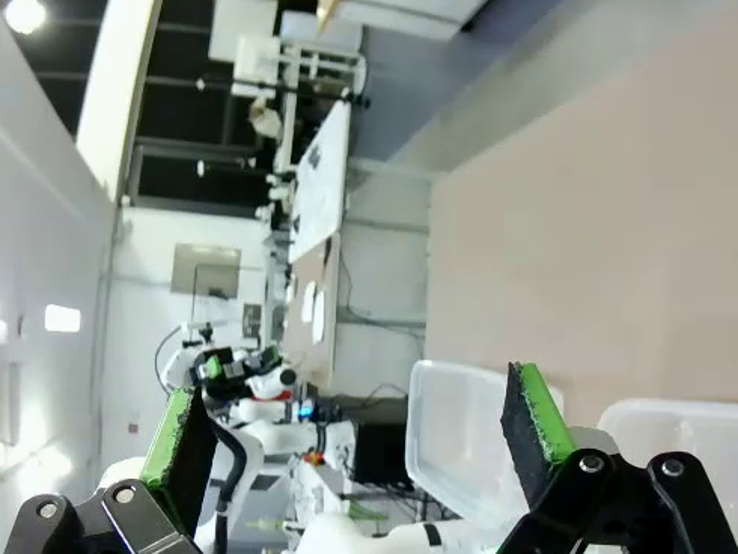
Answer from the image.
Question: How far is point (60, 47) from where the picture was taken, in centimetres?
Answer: 458.0 cm

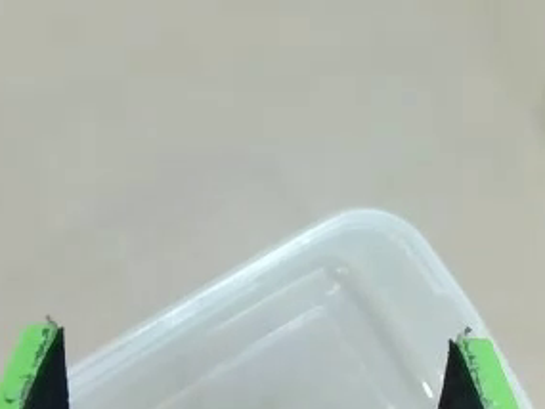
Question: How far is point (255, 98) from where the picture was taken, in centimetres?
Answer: 44.1 cm

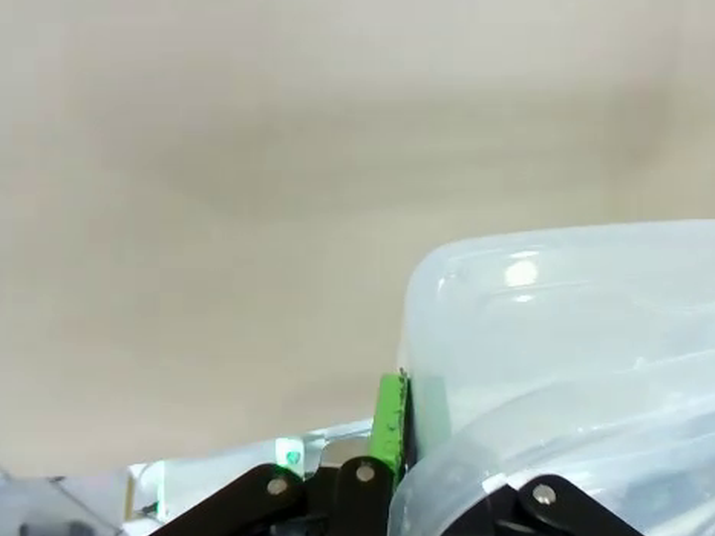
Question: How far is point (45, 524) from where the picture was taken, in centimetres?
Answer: 170.0 cm

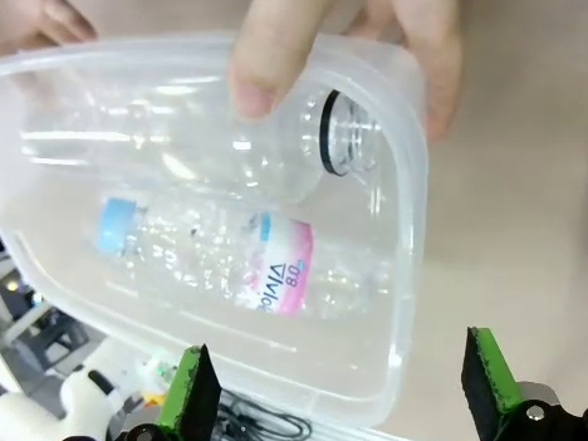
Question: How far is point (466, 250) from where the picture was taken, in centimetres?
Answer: 35.3 cm

